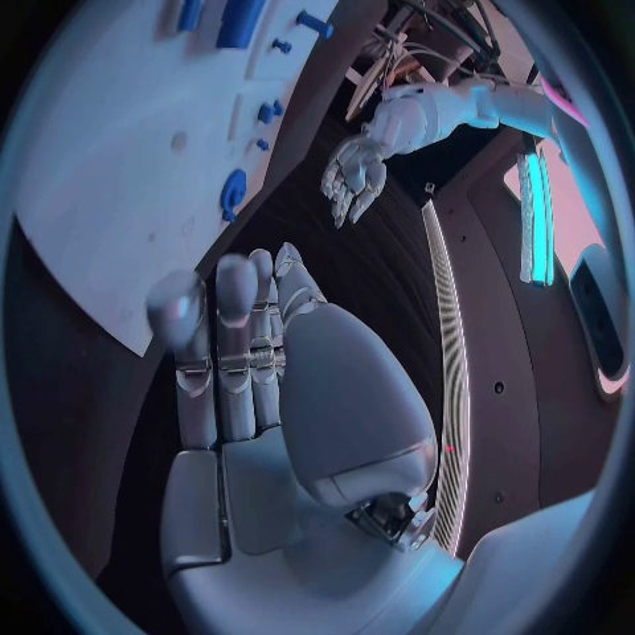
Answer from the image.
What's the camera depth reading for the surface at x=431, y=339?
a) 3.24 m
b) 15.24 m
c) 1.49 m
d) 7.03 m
c
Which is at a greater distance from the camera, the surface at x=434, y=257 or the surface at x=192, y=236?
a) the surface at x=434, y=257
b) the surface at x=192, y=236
a
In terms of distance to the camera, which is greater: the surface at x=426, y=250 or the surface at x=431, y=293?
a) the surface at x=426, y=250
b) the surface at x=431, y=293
a
